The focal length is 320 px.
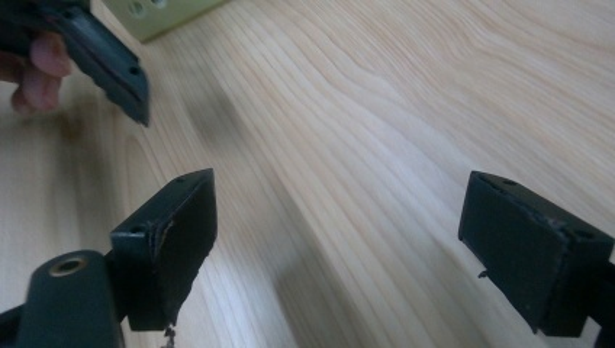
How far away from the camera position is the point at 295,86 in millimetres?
171

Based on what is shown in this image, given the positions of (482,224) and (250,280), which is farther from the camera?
(250,280)

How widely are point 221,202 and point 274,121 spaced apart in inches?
1.93

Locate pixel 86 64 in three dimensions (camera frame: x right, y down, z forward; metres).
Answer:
(-0.084, -0.042, 0.119)

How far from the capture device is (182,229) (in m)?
0.07

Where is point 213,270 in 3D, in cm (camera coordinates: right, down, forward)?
(-3.8, 4.0, 12.9)

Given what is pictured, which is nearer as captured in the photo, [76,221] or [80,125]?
[76,221]

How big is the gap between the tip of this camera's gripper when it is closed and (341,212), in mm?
21

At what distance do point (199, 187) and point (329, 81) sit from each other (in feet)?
0.35

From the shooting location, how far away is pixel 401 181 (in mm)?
131

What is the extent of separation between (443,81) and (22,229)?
8.73 inches

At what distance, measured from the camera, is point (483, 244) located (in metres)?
0.08

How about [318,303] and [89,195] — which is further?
[89,195]

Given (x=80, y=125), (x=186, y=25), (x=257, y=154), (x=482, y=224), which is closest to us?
(x=482, y=224)

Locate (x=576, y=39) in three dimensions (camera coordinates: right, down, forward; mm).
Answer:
(128, -64, 149)

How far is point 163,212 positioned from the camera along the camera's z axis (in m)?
0.07

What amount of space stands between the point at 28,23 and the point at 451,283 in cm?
18.3

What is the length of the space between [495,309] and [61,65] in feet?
0.64

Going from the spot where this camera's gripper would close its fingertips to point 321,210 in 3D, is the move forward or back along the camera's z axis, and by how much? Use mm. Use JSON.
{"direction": "forward", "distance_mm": 20}

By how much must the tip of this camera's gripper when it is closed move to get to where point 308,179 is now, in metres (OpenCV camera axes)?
(-0.008, -0.004, 0.029)

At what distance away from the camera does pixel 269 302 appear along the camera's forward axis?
0.388 feet

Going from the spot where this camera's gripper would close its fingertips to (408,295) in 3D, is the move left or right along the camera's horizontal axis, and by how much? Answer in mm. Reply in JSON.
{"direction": "right", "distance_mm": 27}

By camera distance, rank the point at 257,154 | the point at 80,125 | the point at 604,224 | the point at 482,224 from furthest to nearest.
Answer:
the point at 80,125
the point at 257,154
the point at 604,224
the point at 482,224

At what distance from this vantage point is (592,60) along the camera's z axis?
14.2 centimetres

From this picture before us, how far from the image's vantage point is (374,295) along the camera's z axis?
4.42 inches

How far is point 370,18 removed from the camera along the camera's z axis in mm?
186
